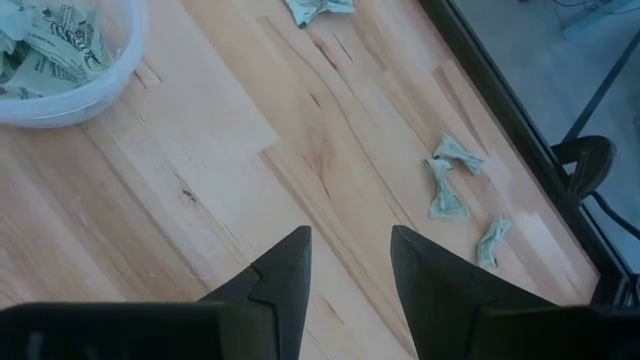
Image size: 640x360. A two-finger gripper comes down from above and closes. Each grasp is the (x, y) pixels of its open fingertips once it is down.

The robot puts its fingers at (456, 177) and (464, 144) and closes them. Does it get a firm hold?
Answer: Yes

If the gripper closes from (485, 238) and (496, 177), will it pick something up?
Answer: No

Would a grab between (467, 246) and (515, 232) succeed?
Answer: No

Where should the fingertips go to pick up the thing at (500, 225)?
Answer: [[482, 281], [500, 201]]

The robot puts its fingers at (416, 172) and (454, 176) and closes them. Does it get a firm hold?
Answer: Yes

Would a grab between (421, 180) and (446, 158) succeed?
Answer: No

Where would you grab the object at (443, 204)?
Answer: [[424, 196], [454, 174]]

